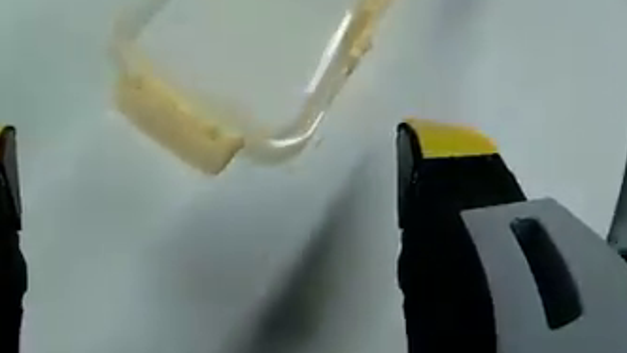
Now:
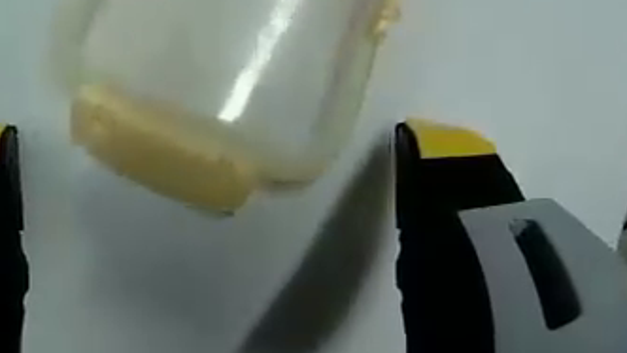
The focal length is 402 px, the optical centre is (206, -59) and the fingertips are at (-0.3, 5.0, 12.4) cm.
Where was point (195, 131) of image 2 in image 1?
[202, 103]
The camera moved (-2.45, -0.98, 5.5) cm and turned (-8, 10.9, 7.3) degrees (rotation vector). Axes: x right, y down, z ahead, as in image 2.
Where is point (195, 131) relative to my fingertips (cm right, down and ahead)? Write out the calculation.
In image 1: (202, 103)
Lens distortion: noticeable, but triangulation still works here
Without the rotation = (202, 103) rotated by (8, -10.9, -7.3) degrees = (143, 47)
Parallax in y = 47 - 131 = -84 px
Pixels from centre = 47 - (-59) = 106 px
Depth = (focal length * move down - pixels from centre * move ahead) / parallax = (402 * (-0.98) - 106 * 5.5) / (-84) = (-393.96 - 583) / (-84) = -976.96 / (-84) = 11.6 cm
Right of the camera: about -0.3 cm
Down from the camera: about 6.0 cm
From the fingertips = (right, down, depth) - fingertips = (-0.3, 6.0, 11.6) - (-0.3, 5.0, 12.4) = (0.0, 1.0, -0.8) cm
Between the fingers? yes
